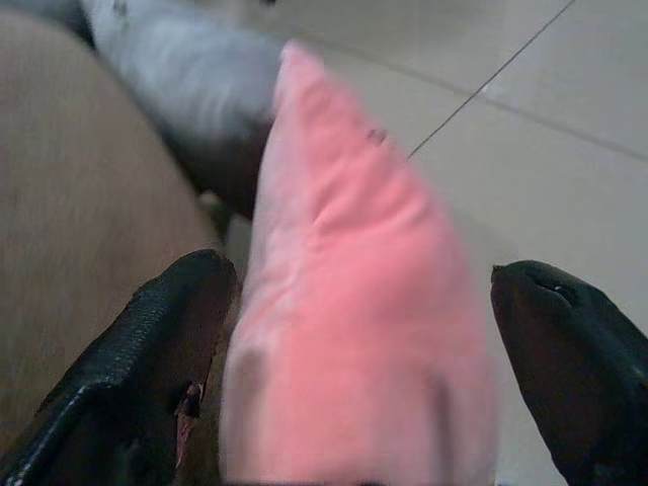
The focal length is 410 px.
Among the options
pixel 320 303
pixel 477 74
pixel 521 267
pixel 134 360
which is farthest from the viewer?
pixel 477 74

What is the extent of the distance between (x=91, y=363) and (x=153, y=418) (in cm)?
1.3

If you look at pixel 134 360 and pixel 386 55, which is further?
pixel 386 55

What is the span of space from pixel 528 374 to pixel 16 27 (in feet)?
1.187

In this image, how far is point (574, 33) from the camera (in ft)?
2.570

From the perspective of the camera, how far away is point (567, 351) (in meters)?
0.074

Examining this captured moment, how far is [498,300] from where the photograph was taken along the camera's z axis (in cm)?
11.0

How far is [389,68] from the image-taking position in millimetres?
822

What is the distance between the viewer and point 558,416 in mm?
78

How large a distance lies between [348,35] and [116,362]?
97.8 centimetres

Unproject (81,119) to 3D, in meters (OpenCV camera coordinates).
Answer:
(-0.141, -0.072, 0.240)

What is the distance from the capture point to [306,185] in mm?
193

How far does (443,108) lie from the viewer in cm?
73.6

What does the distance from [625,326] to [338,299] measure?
0.330 ft

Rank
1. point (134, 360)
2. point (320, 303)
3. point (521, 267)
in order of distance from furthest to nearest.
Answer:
point (320, 303) > point (521, 267) > point (134, 360)

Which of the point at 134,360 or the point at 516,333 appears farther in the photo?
the point at 516,333

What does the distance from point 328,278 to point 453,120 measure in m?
0.633

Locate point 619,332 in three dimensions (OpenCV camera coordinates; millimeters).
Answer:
(48, 15, 68)

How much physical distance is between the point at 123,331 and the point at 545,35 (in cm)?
94.7

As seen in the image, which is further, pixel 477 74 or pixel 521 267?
pixel 477 74

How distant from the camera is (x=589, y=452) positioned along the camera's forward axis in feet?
0.227

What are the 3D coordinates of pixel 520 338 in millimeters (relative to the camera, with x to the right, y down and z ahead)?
(45, 22, 95)

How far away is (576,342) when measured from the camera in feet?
0.235
